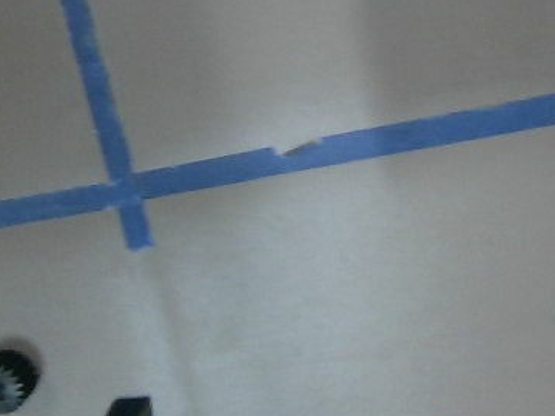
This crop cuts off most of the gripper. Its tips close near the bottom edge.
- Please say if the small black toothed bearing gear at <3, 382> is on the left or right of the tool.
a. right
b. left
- b
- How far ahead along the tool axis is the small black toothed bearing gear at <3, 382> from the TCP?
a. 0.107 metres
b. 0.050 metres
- a
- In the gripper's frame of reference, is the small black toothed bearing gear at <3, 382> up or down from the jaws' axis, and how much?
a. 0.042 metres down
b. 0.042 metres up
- a
